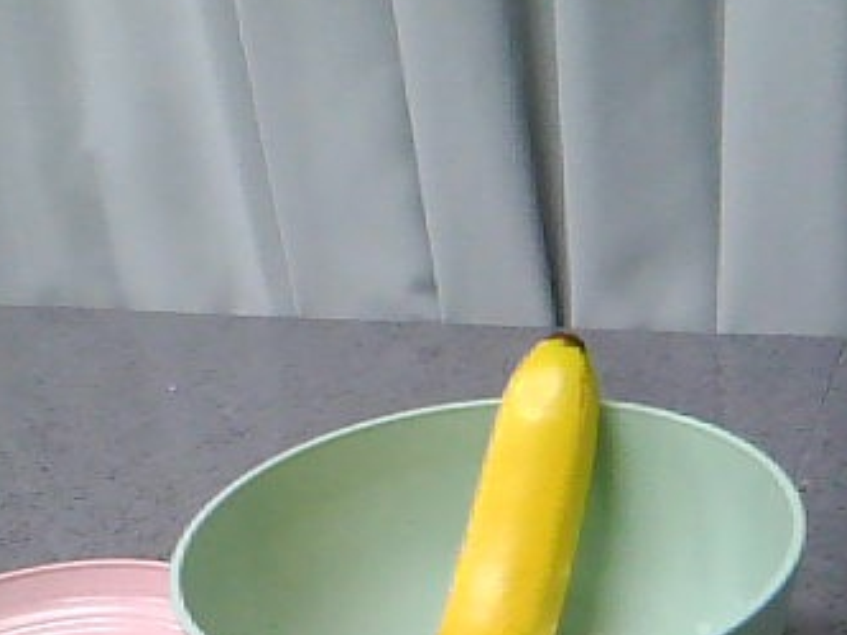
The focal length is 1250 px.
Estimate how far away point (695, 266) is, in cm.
81.0
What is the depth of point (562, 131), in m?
0.786
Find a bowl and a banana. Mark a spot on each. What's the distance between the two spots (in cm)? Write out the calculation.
Bowl: pixel (312, 572), depth ~ 46.5 cm
Banana: pixel (503, 605), depth ~ 42.2 cm
Offset in the image plane ~ 7.0 cm
Depth offset = 46.5 - 42.2 = 4.3 cm
Straight-line distance = sqrt(offset in the image plane**2 + depth offset**2) = sqrt(7.0**2 + 4.3**2) = 8.2 cm
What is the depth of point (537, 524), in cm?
43.2
